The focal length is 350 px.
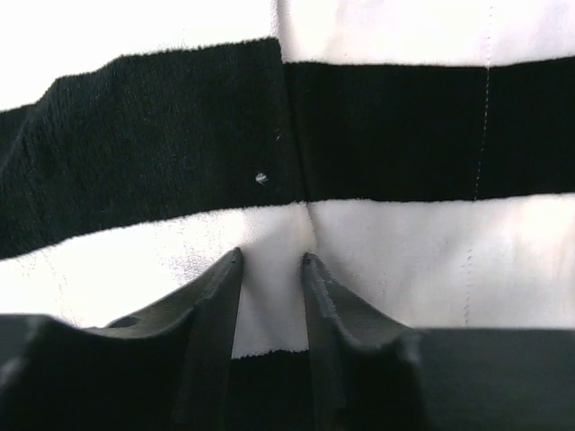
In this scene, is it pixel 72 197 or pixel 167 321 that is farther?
pixel 72 197

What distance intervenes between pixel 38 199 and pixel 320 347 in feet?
0.462

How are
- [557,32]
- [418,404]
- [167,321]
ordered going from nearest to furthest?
[418,404] < [167,321] < [557,32]

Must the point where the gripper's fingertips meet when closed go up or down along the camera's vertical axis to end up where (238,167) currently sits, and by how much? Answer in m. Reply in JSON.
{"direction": "up", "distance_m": 0.039}

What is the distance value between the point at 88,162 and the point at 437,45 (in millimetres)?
157

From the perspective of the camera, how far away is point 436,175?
0.151 m

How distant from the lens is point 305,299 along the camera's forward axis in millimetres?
136

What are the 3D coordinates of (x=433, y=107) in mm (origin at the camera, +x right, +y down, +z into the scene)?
(63, -47, 149)

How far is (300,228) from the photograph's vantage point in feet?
0.495

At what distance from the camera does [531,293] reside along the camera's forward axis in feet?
0.502

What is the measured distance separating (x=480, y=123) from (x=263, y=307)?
0.122 m

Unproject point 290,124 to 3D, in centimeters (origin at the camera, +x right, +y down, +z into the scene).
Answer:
(0.2, -4.0, 15.0)

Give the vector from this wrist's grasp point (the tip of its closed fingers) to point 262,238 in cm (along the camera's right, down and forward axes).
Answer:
(-0.4, -0.9, 0.1)

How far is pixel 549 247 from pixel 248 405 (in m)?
0.149

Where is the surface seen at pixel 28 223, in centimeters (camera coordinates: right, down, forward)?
(-11.3, 0.2, 15.3)

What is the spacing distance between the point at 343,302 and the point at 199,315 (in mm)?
37

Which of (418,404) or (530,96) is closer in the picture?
(418,404)

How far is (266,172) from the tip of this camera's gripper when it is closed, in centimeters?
3.7

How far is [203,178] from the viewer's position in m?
0.150

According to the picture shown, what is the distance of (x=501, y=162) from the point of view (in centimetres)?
14.9

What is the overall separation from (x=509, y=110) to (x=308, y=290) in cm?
11.6

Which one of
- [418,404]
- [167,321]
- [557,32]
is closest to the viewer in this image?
[418,404]

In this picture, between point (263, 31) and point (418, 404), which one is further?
point (263, 31)

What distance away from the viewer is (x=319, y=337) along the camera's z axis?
0.277ft

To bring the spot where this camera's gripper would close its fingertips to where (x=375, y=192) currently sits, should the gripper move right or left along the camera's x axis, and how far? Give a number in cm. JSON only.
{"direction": "right", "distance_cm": 4.4}

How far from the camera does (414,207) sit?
0.152 m

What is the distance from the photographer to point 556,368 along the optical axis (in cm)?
3.1
